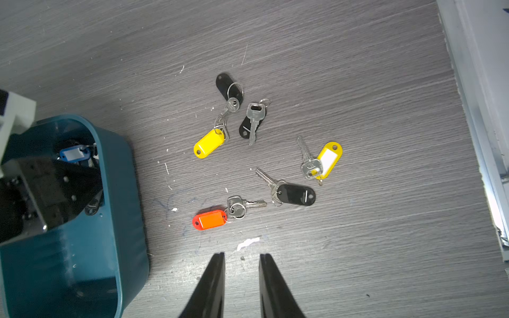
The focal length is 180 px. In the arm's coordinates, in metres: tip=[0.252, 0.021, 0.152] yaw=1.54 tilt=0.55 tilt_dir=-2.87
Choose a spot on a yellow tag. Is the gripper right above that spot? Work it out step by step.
Yellow tag: at (213, 139)
Where the gripper would land: (268, 207)
Error right in the image ~ -0.075 m
Error up in the image ~ 0.085 m
Image right, in the arm's axes = (cos(yaw), sin(yaw)) = (cos(1.54), sin(1.54)) = (0.031, 1.000)
Image up, in the arm's axes = (-sin(yaw), cos(yaw)) = (-1.000, 0.031)
Move = error right * image right + error up * image up = -0.075 * (0.031, 1.000) + 0.085 * (-1.000, 0.031) = (-0.087, -0.072) m
Target = tip + move = (0.252, 0.021) + (-0.087, -0.072) = (0.165, -0.051) m
Distance to move = sqrt((-0.087)**2 + (-0.072)**2) = 0.113 m
Lined up (within 0.02 m)? 0.113 >= 0.02, so no
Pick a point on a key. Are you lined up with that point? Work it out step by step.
Key: at (255, 113)
Where the gripper would land: (268, 207)
Error right in the image ~ -0.017 m
Error up in the image ~ 0.118 m
Image right, in the arm's axes = (cos(yaw), sin(yaw)) = (cos(1.54), sin(1.54)) = (0.031, 1.000)
Image up, in the arm's axes = (-sin(yaw), cos(yaw)) = (-1.000, 0.031)
Move = error right * image right + error up * image up = -0.017 * (0.031, 1.000) + 0.118 * (-1.000, 0.031) = (-0.119, -0.013) m
Target = tip + move = (0.252, 0.021) + (-0.119, -0.013) = (0.133, 0.008) m
Distance to move = sqrt((-0.119)**2 + (-0.013)**2) = 0.120 m
Lined up (within 0.02 m)? 0.120 >= 0.02, so no
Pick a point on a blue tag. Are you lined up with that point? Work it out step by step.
Blue tag: at (75, 154)
Where the gripper would land: (268, 207)
Error right in the image ~ -0.268 m
Error up in the image ~ 0.065 m
Image right, in the arm's axes = (cos(yaw), sin(yaw)) = (cos(1.54), sin(1.54)) = (0.031, 1.000)
Image up, in the arm's axes = (-sin(yaw), cos(yaw)) = (-1.000, 0.031)
Move = error right * image right + error up * image up = -0.268 * (0.031, 1.000) + 0.065 * (-1.000, 0.031) = (-0.073, -0.266) m
Target = tip + move = (0.252, 0.021) + (-0.073, -0.266) = (0.179, -0.245) m
Distance to move = sqrt((-0.073)**2 + (-0.266)**2) = 0.276 m
Lined up (within 0.02 m)? 0.276 >= 0.02, so no
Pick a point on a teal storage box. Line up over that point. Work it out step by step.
Teal storage box: at (75, 272)
Where the gripper would land: (268, 207)
Error right in the image ~ -0.292 m
Error up in the image ~ -0.102 m
Image right, in the arm's axes = (cos(yaw), sin(yaw)) = (cos(1.54), sin(1.54)) = (0.031, 1.000)
Image up, in the arm's axes = (-sin(yaw), cos(yaw)) = (-1.000, 0.031)
Move = error right * image right + error up * image up = -0.292 * (0.031, 1.000) + (-0.102) * (-1.000, 0.031) = (0.093, -0.295) m
Target = tip + move = (0.252, 0.021) + (0.093, -0.295) = (0.345, -0.274) m
Distance to move = sqrt(0.093**2 + (-0.295)**2) = 0.309 m
Already lined up (within 0.02 m)? 0.309 >= 0.02, so no
